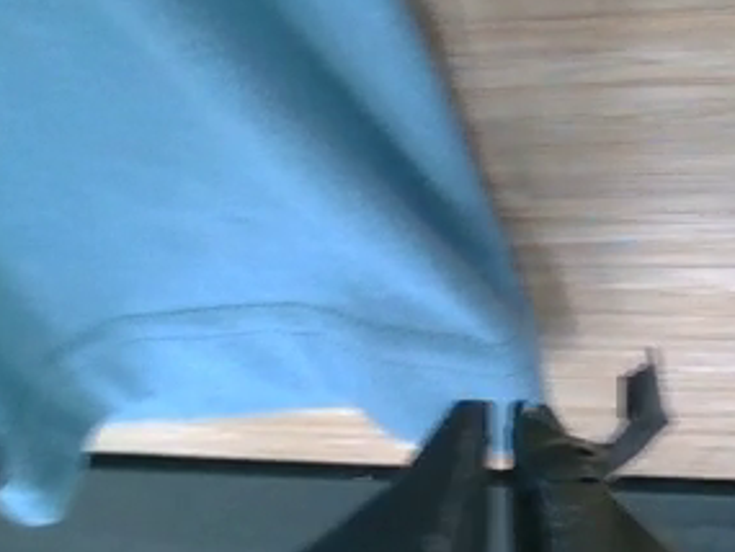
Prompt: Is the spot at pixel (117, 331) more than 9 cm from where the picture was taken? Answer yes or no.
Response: yes

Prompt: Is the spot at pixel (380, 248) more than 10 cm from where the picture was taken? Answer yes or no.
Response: yes

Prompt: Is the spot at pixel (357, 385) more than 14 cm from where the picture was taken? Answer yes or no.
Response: yes

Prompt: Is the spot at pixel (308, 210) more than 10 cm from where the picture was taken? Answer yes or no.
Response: yes

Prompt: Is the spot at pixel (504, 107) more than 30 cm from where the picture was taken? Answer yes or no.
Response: no

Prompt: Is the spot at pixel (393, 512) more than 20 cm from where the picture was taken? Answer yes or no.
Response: no

